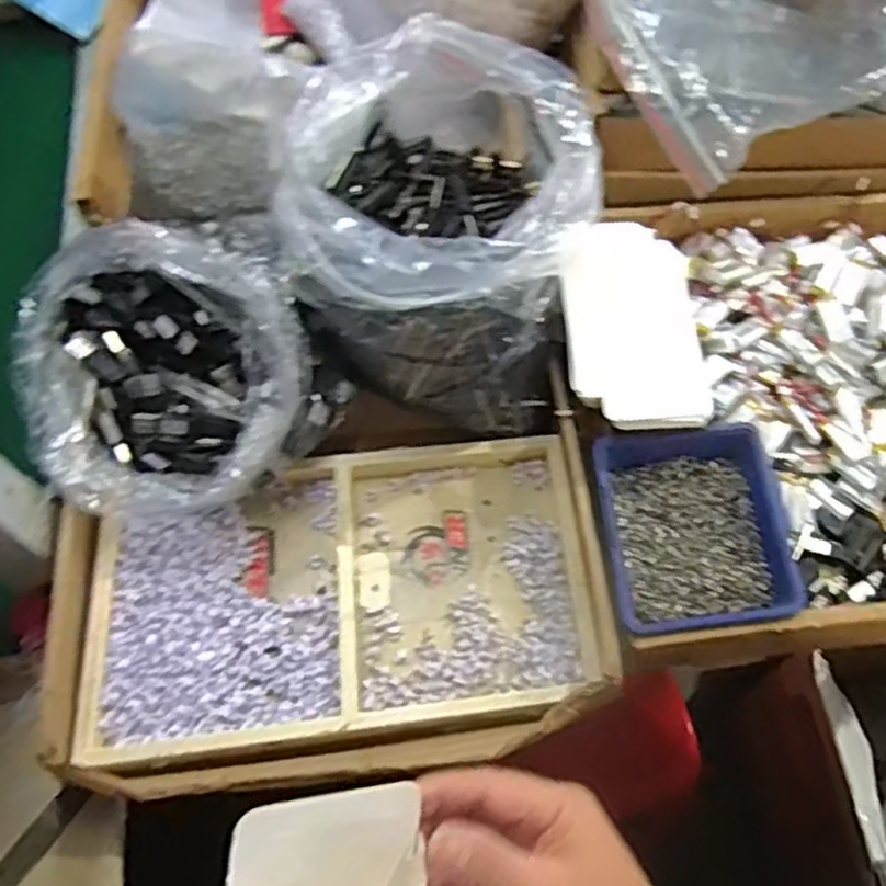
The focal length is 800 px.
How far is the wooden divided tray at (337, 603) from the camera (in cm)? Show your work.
Edge pixels: (85, 635), (585, 565)
True span ≈ 34.5 cm
Span in the image = √((585 - 85)² + (635 - 565)²) = 505 px
Distance from the camera = focal length × true span / span in the image = 800 × 34.5 / 505 = 54.7 cm
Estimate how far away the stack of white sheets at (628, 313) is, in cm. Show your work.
Edge pixels: (631, 222), (631, 430)
True span ≈ 15.4 cm
Span in the image = 430 - 222 = 208 px
Distance from the camera = focal length × true span / span in the image = 800 × 15.4 / 208 = 59.2 cm
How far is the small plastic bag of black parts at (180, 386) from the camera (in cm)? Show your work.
Edge pixels: (13, 386), (349, 386)
True span ≈ 22.9 cm
Span in the image = 349 - 13 = 336 px
Distance from the camera = focal length × true span / span in the image = 800 × 22.9 / 336 = 54.5 cm
